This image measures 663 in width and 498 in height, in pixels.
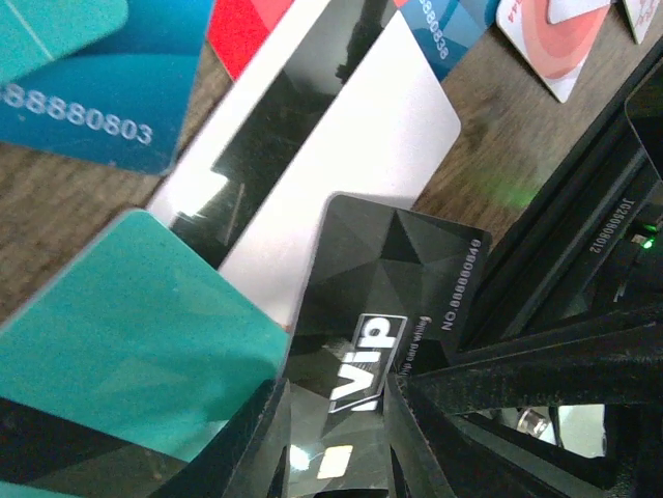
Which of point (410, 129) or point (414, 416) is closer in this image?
point (414, 416)

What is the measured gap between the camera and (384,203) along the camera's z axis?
99mm

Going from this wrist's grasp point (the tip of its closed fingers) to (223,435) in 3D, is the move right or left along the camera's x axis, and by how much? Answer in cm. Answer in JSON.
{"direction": "left", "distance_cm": 1.9}

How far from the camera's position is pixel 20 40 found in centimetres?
4.9

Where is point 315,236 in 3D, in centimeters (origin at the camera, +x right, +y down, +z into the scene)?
(-0.4, -0.4, 8.9)

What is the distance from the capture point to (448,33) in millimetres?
93

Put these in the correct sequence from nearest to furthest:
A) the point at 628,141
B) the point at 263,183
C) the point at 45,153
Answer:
1. the point at 45,153
2. the point at 263,183
3. the point at 628,141

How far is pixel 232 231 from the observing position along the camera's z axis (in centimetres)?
7.6

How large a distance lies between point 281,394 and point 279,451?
12 mm

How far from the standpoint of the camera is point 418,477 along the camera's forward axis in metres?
0.063

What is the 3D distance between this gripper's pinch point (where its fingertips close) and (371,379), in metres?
0.020

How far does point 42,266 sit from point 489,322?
0.526 ft

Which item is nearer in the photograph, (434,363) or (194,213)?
(194,213)

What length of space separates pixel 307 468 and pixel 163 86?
0.103 meters

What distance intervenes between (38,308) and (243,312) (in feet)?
0.115

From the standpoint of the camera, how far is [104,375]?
70 millimetres

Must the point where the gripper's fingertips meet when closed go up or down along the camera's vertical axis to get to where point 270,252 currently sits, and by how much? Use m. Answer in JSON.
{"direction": "up", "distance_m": 0.035}

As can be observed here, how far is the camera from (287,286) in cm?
8.9

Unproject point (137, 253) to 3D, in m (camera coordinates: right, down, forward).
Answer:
(-0.033, 0.000, 0.067)

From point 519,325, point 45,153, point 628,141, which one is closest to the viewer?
point 45,153

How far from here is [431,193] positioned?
0.110m

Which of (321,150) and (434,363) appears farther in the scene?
(434,363)

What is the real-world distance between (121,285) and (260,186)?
30 millimetres

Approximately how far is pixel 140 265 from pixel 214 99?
0.099ft

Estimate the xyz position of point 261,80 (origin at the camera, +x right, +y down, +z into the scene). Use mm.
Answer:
(-13, -30, 70)

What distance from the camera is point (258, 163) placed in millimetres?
75

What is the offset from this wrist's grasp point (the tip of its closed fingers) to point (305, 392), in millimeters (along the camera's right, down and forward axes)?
(-8, 0, 7)
